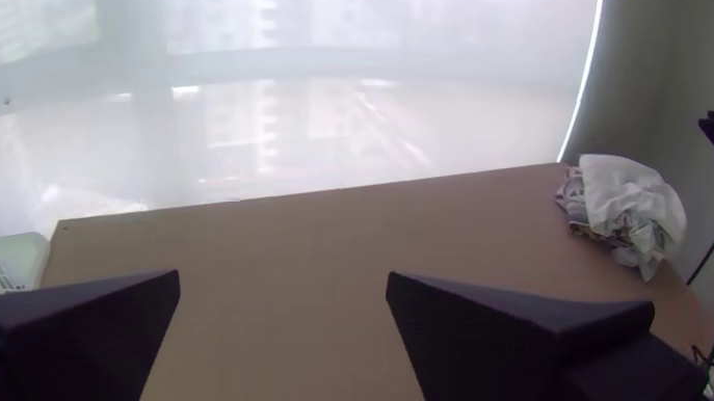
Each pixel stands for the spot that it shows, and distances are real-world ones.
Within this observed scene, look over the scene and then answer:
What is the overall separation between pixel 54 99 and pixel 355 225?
2.203 ft

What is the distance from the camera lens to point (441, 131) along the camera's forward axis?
0.94 metres

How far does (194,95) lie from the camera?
2.173ft

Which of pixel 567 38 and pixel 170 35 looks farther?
pixel 567 38

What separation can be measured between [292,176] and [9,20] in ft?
2.50

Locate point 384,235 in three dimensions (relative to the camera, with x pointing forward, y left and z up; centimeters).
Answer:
(57.1, -4.4, -5.5)

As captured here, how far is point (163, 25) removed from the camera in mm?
553

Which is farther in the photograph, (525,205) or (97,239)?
(525,205)

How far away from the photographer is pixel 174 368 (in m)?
0.33

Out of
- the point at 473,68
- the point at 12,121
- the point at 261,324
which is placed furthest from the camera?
the point at 473,68

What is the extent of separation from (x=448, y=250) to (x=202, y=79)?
1.867 ft

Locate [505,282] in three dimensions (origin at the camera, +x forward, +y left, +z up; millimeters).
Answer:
(518, -237, -125)

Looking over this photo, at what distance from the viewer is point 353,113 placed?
0.82 metres

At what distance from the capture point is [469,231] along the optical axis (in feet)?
2.00

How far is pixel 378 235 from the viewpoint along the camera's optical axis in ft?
1.88

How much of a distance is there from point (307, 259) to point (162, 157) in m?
0.45

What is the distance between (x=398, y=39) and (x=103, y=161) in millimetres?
728

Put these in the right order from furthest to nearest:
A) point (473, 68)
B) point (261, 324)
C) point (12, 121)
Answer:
point (473, 68)
point (12, 121)
point (261, 324)

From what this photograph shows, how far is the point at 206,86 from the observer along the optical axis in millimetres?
662

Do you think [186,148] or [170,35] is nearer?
[170,35]

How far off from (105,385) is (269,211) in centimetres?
53.5

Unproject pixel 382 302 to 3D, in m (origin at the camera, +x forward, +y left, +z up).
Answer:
(0.461, -0.038, -0.134)

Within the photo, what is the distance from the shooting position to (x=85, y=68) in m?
0.53
